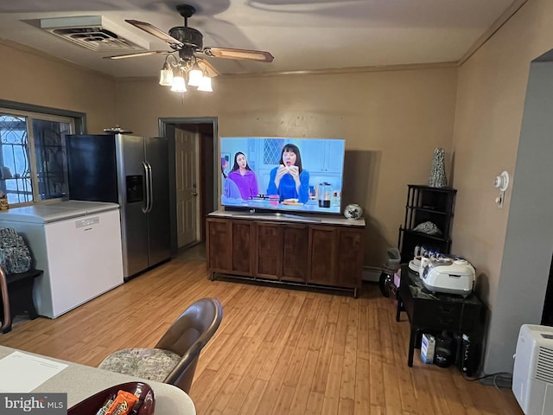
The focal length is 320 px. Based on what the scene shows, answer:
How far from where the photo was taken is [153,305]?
3367mm

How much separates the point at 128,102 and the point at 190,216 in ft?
6.57

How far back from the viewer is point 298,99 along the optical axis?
13.4 ft

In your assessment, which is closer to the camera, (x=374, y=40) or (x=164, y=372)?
(x=164, y=372)

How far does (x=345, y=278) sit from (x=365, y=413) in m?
1.69

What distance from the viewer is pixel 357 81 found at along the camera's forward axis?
152 inches

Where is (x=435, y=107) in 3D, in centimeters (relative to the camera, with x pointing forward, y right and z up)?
(369, 184, 116)

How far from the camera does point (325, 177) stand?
378 centimetres

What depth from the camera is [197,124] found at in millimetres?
5000

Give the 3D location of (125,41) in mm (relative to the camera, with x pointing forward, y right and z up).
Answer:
(2914, -1378, 1513)

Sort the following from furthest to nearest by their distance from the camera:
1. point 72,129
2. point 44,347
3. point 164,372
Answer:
point 72,129 > point 44,347 > point 164,372

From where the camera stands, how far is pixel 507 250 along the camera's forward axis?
7.02 ft

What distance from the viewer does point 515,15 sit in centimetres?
222

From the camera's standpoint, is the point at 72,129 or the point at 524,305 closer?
the point at 524,305

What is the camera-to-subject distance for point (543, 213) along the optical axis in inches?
81.4

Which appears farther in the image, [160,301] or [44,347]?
[160,301]

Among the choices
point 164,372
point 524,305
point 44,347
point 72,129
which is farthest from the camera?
point 72,129

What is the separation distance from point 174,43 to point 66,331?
2.60 meters

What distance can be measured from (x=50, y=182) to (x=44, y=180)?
0.09 metres

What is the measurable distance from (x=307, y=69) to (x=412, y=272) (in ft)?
8.79

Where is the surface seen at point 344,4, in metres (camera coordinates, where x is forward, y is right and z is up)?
(2.27, 0.48, 1.44)

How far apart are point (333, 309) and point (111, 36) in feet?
11.0

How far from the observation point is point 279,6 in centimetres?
231
